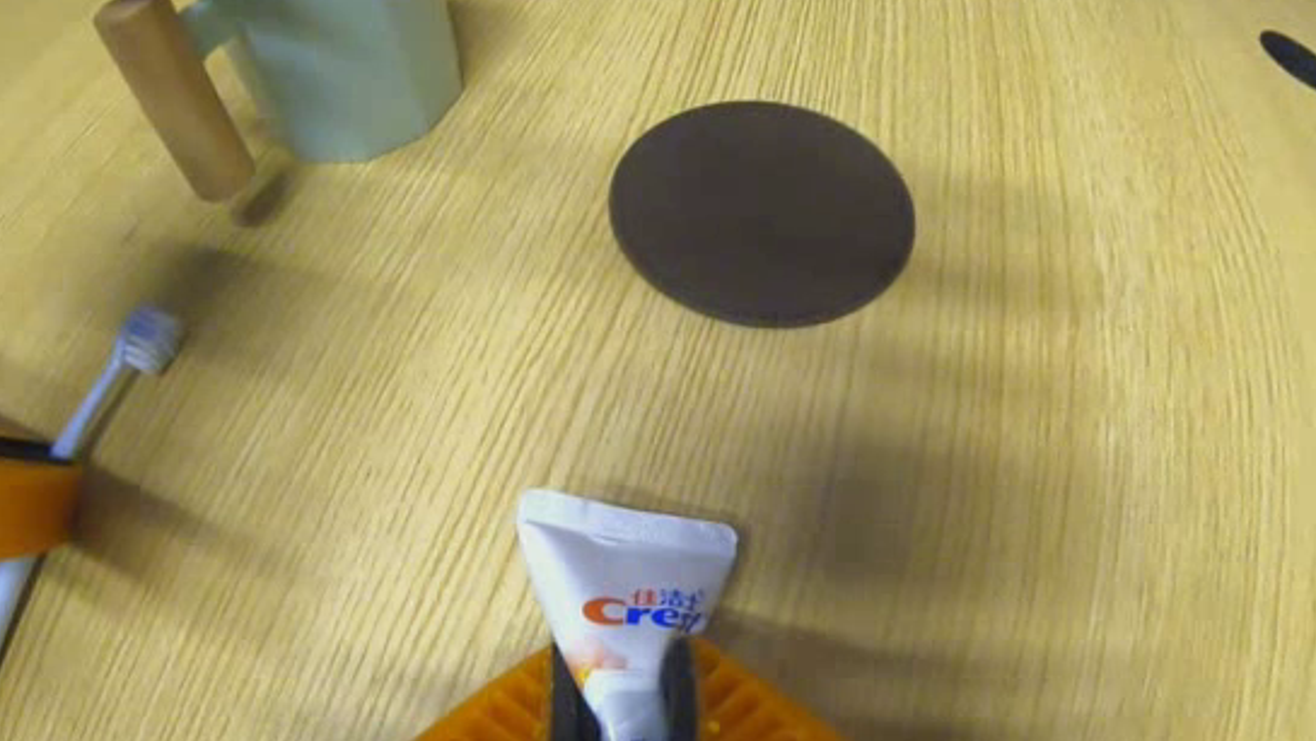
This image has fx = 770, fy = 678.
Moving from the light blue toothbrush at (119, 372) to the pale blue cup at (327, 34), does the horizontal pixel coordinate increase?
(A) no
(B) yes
B
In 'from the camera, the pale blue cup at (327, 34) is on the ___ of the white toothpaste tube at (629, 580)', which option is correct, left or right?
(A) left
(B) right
A
